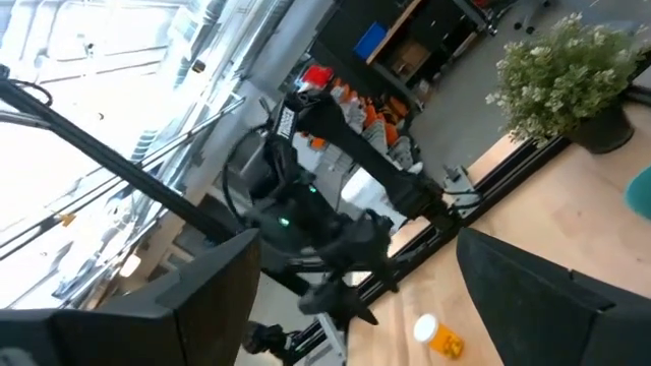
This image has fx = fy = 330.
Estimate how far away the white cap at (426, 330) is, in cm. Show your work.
Physical size ≈ 4.1 cm
Opposite edges: (426, 314), (426, 342)
Size in the image = 342 - 314 = 28 px
Depth = focal length · physical size / size in the image = 330 · 4.1 / 28 = 48.3 cm
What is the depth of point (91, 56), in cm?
301.7
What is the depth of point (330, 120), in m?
0.64
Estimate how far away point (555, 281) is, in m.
0.07
